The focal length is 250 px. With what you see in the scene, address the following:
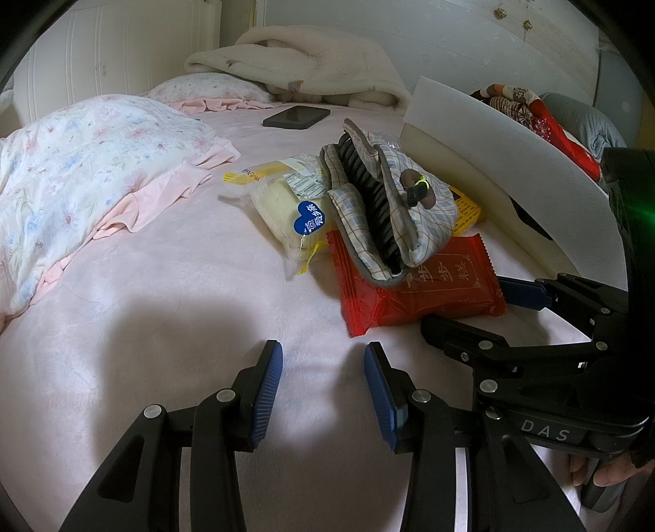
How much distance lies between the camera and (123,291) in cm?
12.7

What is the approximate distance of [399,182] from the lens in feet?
0.368

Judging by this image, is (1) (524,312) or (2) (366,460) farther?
(1) (524,312)

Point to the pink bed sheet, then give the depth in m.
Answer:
(164, 287), 0.133 m

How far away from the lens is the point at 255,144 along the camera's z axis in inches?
11.64

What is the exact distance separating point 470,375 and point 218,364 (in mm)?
130

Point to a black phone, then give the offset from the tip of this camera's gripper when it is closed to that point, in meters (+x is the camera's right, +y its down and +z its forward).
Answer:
(297, 117), offset (-0.049, -0.345, 0.263)

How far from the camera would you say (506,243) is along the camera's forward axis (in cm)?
19.5

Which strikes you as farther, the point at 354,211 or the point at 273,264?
the point at 273,264

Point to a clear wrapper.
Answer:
(287, 213)

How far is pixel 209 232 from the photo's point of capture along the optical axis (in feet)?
0.554

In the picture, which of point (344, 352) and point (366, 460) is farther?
point (344, 352)

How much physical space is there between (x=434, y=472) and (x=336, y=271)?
123 mm

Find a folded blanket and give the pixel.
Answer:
(311, 61)

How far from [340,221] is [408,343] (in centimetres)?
7.2

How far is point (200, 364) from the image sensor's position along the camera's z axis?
4.18 inches

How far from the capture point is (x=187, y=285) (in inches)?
5.35

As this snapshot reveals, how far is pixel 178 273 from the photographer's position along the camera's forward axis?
0.141m

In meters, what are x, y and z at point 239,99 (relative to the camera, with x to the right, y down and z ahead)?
(-0.194, -0.424, 0.441)

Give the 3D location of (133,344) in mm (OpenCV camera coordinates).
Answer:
(-104, 33, 106)

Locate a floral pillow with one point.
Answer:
(82, 172)

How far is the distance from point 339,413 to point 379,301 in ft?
0.188
